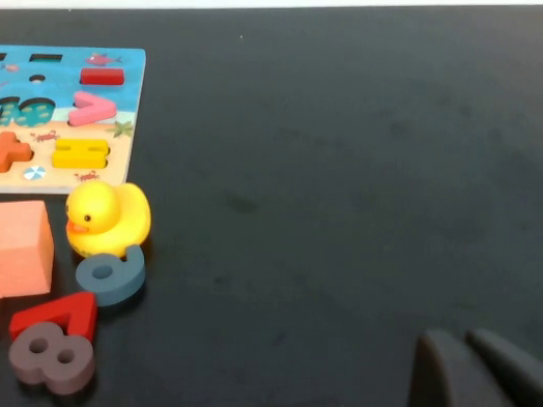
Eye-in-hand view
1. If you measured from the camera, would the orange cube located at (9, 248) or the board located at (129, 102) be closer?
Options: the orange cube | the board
the orange cube
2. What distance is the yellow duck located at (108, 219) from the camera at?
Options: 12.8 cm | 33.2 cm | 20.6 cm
33.2 cm
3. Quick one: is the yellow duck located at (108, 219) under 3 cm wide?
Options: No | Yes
No
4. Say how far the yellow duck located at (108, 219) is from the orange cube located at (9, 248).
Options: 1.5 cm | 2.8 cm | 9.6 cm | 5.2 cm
5.2 cm
